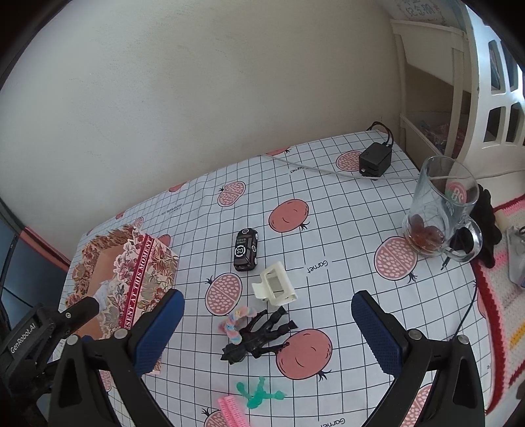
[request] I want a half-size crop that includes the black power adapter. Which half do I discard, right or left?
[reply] Left.
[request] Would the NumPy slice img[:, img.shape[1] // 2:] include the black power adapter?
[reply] Yes.
